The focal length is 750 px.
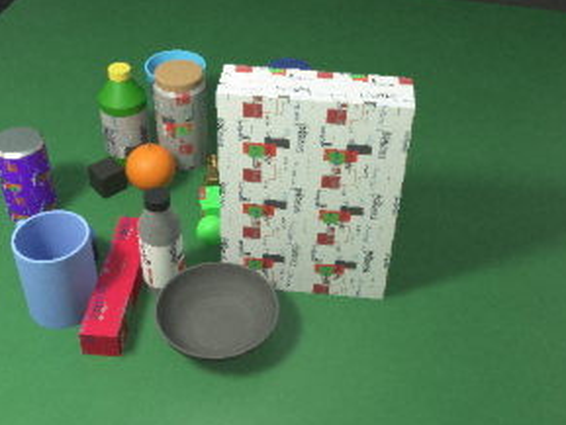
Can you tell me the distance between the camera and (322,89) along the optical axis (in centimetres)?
76.0

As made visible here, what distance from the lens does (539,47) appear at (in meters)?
1.42

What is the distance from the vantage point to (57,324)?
87.5 cm

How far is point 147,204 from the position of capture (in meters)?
0.84

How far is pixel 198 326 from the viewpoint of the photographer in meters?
0.89

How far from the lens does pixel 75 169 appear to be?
43.34 inches

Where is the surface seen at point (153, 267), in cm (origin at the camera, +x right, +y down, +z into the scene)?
(-15.4, 6.4, 89.0)

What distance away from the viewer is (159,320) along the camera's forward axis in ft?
2.81

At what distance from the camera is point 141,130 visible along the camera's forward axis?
108.1 cm

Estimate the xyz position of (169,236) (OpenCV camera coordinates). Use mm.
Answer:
(-131, 26, 861)

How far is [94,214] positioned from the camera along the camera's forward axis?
40.54 inches

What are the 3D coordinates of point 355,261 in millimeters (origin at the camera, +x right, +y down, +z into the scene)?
(85, 57, 891)
